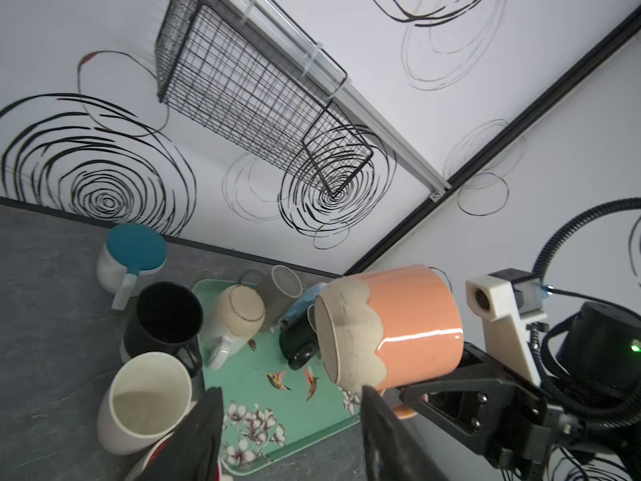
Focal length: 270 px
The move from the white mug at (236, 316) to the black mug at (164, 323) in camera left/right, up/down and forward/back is 0.109 m to the left, 0.007 m down and 0.013 m back.
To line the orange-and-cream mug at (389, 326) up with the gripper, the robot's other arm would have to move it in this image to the left.
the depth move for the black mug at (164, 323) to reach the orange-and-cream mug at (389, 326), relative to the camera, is closer
